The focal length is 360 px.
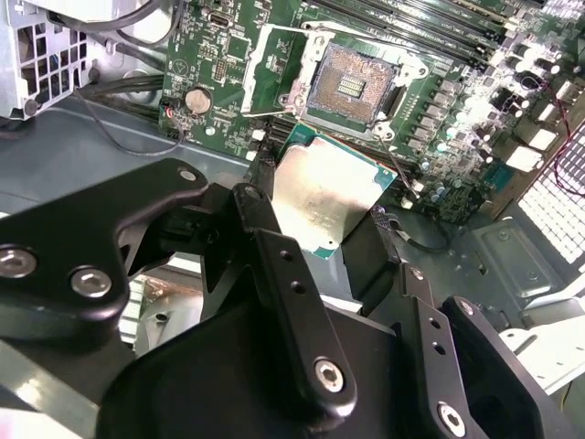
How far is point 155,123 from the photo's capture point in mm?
323

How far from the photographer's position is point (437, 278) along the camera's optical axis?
28.6 cm

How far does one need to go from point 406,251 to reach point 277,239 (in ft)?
0.776

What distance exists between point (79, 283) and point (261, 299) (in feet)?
0.115

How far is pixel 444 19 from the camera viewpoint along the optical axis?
0.834 ft

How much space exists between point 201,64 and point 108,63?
0.085 metres

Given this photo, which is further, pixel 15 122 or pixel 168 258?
pixel 15 122

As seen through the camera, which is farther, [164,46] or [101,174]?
[164,46]

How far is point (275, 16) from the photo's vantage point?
0.259 meters

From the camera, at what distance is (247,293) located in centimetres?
8.9

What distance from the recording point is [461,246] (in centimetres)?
31.4

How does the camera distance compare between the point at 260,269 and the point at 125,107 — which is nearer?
the point at 260,269

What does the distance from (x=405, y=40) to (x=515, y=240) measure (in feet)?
0.572

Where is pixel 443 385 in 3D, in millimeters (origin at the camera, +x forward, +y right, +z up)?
(75, 32, -35)

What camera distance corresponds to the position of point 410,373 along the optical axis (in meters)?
0.078

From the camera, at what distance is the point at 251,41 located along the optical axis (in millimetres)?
270

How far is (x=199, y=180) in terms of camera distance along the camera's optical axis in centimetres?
10.7

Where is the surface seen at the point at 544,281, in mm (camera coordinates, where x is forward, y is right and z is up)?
(243, 172, -43)

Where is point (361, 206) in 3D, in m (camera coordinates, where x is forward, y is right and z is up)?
(0.149, 0.029, 0.005)

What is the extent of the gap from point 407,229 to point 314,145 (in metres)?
0.220

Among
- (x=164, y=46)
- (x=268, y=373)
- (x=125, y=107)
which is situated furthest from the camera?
(x=125, y=107)

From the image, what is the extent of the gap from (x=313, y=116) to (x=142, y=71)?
149 millimetres

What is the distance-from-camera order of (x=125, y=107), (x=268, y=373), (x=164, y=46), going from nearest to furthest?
(x=268, y=373)
(x=164, y=46)
(x=125, y=107)
